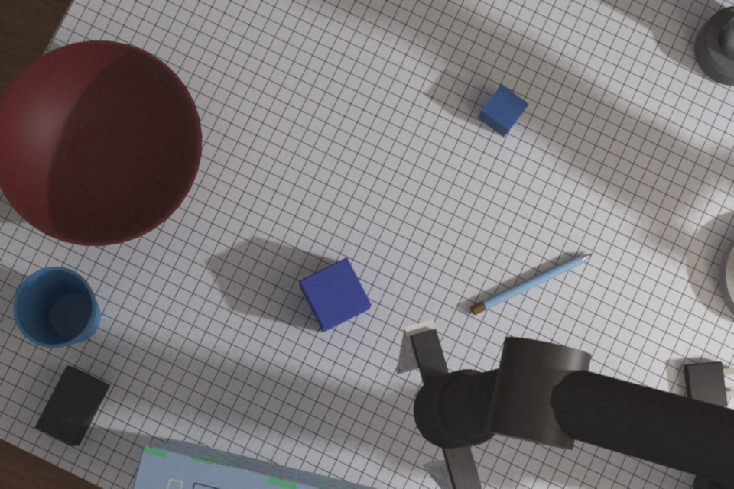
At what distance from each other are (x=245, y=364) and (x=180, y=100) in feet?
0.854

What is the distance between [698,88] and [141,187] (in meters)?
0.562

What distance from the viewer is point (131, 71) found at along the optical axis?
1.334 metres

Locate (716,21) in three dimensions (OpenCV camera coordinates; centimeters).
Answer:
(34.4, -22.0, 136.6)

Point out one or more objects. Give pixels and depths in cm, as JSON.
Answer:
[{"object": "bowl", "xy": [98, 143], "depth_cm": 135.6}, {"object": "charger", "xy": [707, 382], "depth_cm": 134.0}]

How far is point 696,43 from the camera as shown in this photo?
1385mm

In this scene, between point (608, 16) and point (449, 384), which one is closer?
point (449, 384)

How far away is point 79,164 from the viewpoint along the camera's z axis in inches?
53.25

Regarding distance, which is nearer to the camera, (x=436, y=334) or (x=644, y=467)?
(x=436, y=334)

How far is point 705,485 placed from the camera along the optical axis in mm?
1307

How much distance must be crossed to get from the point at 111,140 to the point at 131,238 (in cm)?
13.1

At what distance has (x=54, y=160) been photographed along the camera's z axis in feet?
4.425

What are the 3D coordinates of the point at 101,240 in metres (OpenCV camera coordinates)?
(-0.248, -0.004, 1.297)

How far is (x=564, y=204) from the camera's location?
137.2 centimetres

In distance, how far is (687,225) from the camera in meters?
1.374

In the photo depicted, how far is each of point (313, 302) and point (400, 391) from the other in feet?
0.419

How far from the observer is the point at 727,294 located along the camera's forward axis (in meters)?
1.349
